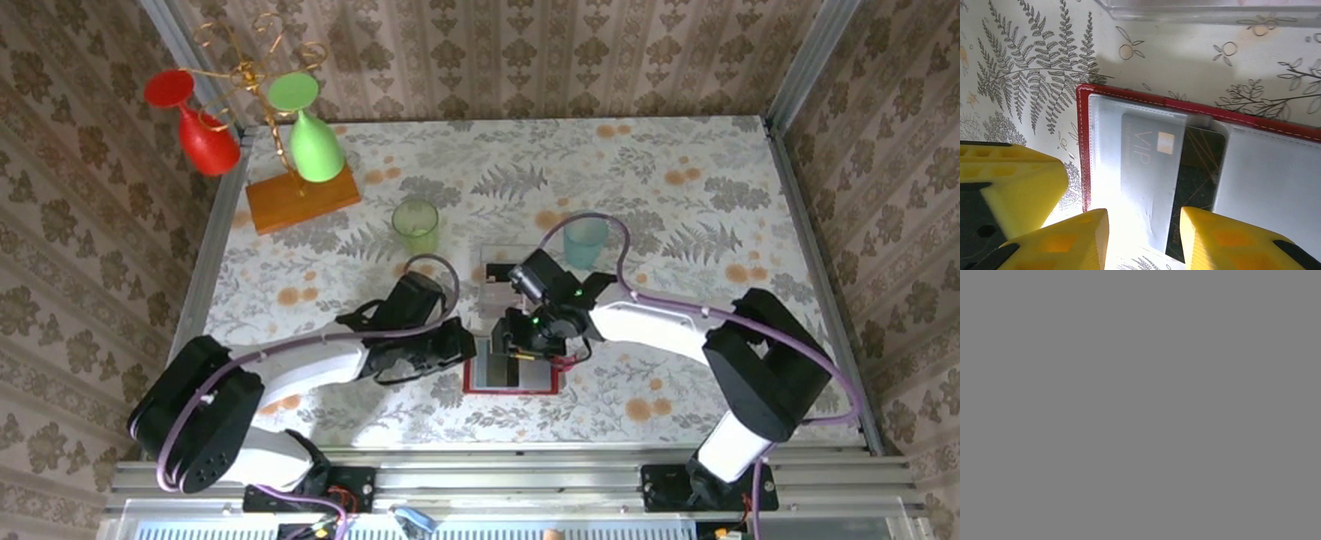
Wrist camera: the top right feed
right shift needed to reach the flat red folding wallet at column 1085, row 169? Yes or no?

no

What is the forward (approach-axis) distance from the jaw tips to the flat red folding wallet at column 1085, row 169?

3in

